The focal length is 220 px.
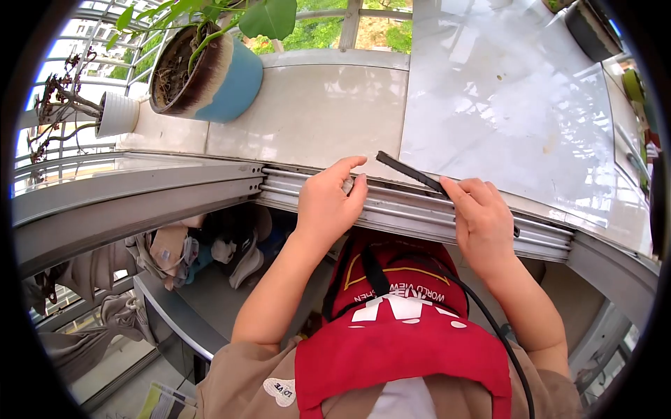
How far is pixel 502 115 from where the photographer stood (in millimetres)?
263

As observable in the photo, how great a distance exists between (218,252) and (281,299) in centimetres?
36.8

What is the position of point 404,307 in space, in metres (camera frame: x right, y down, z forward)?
(0.084, 0.130, 0.246)

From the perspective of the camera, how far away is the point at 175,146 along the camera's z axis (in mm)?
426

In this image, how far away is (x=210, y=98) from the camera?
258mm

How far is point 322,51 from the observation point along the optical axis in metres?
0.318

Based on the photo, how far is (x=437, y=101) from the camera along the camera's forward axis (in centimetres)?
28.9

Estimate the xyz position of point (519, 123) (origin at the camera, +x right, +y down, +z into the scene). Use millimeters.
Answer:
(314, -146, 255)

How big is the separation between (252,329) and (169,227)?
0.292 m

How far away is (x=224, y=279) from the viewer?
0.617 m

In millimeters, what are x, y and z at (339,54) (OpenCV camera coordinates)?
(-1, -268, 311)

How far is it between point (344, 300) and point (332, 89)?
1.232 feet

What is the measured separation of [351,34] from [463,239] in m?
0.379

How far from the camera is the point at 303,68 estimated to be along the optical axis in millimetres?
328

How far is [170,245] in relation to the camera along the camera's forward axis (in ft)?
1.146

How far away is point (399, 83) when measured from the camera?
30.0 centimetres

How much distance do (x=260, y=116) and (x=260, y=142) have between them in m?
0.051

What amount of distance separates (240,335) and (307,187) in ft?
0.772
